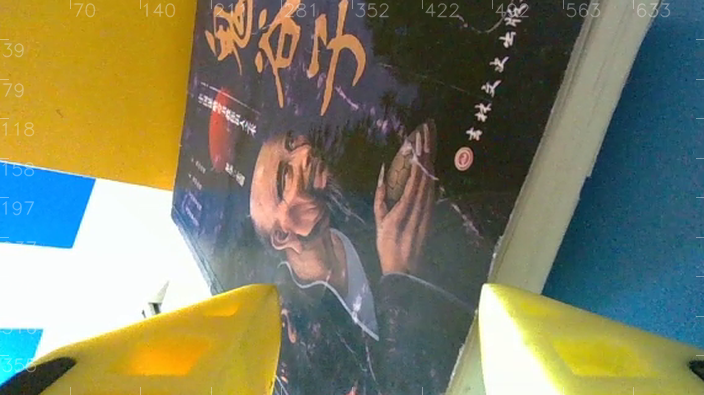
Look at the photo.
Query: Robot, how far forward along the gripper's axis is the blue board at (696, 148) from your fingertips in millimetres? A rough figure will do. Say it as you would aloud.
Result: twenty-one millimetres
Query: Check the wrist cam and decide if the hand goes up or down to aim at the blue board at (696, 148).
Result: up
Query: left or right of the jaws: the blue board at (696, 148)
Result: right
